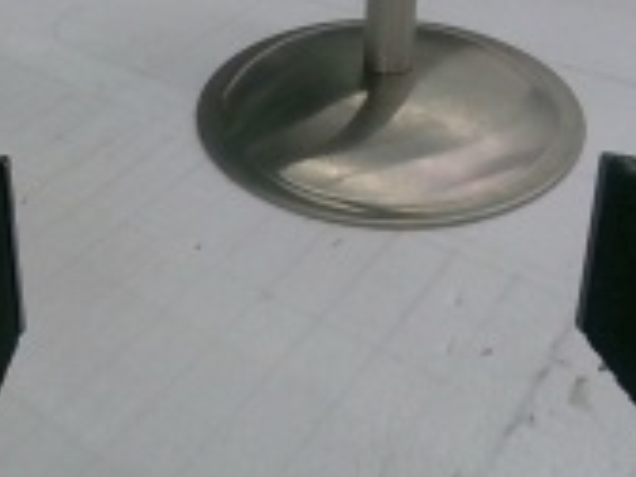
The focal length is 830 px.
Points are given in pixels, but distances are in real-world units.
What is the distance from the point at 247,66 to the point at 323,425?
0.182 meters

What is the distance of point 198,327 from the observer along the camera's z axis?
0.782 feet

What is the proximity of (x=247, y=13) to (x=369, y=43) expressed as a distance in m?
0.106

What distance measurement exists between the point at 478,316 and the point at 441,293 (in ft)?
0.043

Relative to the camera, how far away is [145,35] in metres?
0.377

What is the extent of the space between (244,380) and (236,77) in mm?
157

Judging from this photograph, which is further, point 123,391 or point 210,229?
point 210,229

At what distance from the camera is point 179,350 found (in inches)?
9.12

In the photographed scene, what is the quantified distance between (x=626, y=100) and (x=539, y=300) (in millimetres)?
124

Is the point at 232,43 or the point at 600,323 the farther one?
the point at 232,43

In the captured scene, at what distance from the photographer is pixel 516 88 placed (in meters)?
0.326

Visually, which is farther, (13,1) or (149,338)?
(13,1)

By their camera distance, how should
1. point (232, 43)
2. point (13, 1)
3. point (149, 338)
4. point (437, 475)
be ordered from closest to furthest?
point (437, 475) < point (149, 338) < point (232, 43) < point (13, 1)

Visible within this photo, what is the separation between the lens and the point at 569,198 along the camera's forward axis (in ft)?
0.941

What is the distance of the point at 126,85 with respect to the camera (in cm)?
34.2

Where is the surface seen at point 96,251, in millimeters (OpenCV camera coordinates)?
(-72, 4, 262)

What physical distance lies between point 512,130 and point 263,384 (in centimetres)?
14.1

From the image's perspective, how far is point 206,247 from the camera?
26.5cm

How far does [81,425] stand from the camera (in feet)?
0.694

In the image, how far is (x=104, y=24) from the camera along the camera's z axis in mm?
386

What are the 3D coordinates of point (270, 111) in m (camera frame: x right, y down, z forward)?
(-0.019, -0.049, 0.316)

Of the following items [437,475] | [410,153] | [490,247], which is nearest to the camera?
[437,475]

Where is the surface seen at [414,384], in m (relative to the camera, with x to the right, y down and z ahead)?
(0.025, 0.038, 0.225)
